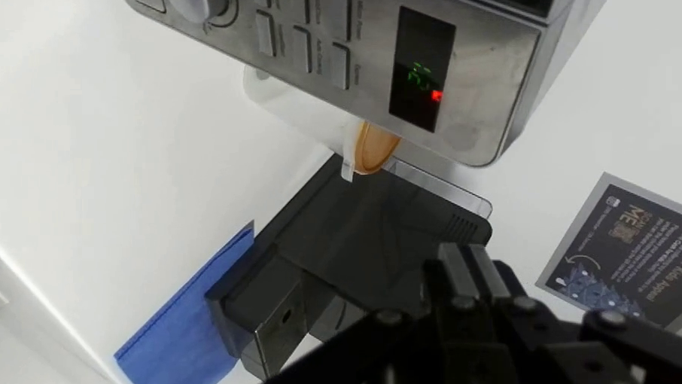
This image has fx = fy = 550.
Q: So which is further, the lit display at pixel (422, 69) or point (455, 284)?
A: The lit display at pixel (422, 69)
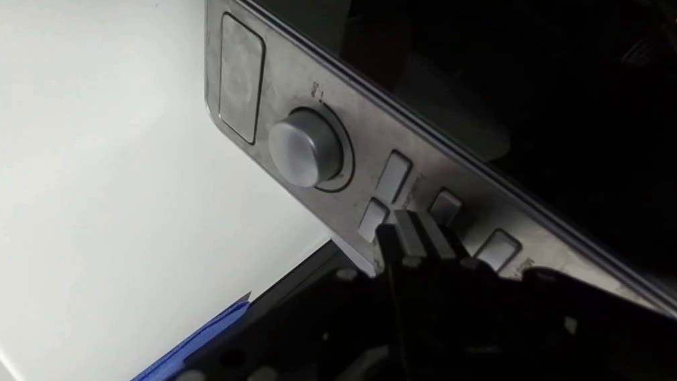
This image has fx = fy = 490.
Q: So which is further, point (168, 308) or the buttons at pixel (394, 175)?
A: Point (168, 308)
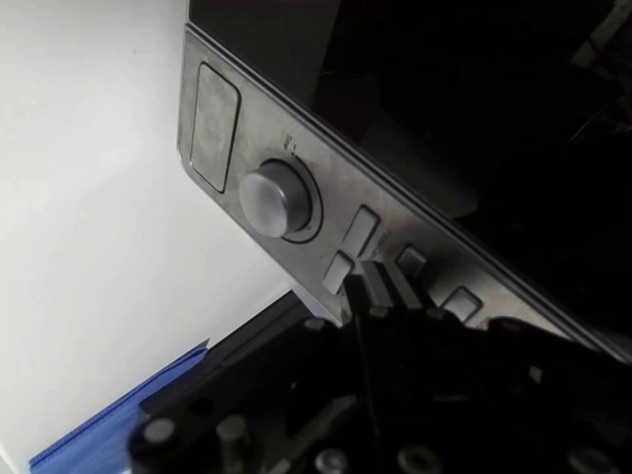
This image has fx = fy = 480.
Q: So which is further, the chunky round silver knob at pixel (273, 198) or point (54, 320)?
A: Point (54, 320)
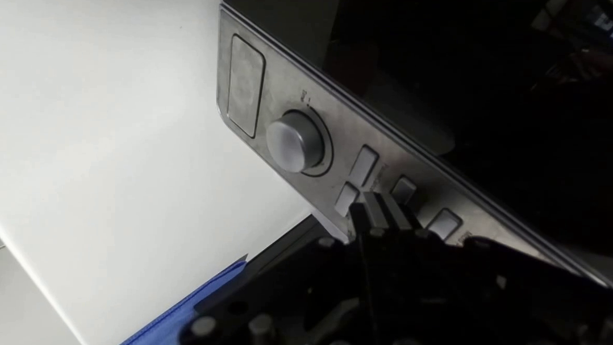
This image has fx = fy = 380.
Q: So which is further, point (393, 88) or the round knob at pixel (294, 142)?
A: The round knob at pixel (294, 142)
